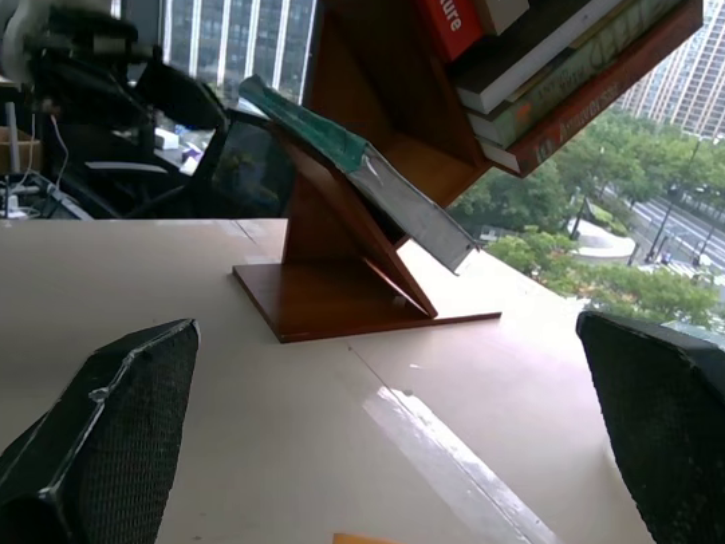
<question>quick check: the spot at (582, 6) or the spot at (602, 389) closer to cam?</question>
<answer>The spot at (602, 389).</answer>
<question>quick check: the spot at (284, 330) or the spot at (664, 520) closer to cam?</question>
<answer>The spot at (664, 520).</answer>
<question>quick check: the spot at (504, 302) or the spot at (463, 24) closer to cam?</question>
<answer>The spot at (463, 24).</answer>
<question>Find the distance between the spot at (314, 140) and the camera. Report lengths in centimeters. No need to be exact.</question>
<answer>36 centimetres.</answer>
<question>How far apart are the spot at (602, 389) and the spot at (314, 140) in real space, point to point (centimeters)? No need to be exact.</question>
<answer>30 centimetres.</answer>
